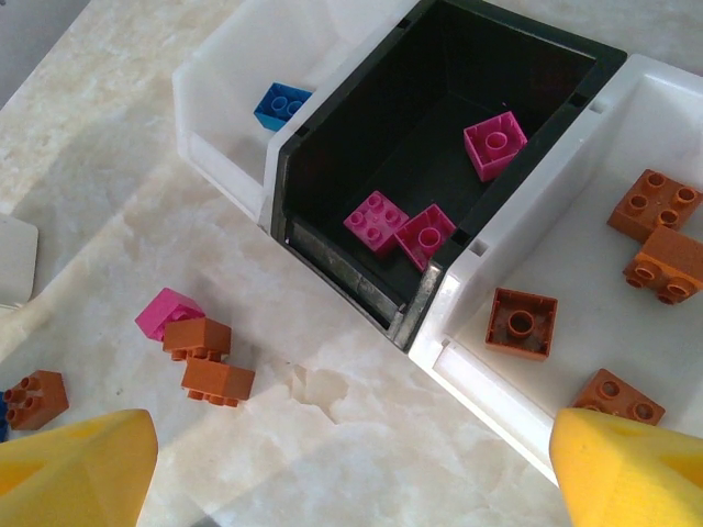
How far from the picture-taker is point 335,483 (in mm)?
251

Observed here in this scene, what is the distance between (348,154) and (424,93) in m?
0.074

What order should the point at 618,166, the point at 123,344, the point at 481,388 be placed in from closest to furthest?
1. the point at 481,388
2. the point at 618,166
3. the point at 123,344

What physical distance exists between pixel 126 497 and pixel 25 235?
1.305ft

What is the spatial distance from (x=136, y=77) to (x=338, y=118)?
30.9 centimetres

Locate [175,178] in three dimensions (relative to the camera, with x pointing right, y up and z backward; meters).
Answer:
(-0.154, 0.078, -0.376)

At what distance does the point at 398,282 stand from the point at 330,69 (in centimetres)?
20.6

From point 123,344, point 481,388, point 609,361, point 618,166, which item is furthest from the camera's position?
point 123,344

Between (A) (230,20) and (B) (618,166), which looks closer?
(B) (618,166)

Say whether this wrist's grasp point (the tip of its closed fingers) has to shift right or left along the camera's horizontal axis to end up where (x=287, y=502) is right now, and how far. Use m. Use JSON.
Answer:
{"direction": "left", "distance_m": 0.039}

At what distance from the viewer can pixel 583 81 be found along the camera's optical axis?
0.208m

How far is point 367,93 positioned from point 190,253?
18.5cm

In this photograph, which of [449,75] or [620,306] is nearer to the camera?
[620,306]

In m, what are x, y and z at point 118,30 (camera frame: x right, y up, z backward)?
(-0.265, 0.271, -0.486)

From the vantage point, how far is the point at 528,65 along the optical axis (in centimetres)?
24.4

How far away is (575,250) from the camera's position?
0.255 metres

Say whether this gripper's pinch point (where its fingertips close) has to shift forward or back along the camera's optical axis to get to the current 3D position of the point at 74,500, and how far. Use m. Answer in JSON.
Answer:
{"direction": "back", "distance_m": 0.026}

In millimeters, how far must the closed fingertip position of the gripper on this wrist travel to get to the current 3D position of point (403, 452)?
171

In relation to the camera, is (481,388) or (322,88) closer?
(481,388)

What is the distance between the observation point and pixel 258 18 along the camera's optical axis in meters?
0.313

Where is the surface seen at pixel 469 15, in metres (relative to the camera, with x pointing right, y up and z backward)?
(0.068, 0.145, -0.246)

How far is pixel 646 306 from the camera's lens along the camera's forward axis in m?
0.234

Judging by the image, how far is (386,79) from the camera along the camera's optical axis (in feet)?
0.859

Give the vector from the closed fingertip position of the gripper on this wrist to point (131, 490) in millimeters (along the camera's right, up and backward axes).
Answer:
(-44, -9, 9)

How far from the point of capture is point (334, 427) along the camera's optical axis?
0.263 m

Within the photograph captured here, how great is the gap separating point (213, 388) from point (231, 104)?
0.215 meters

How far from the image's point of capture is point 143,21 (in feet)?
1.565
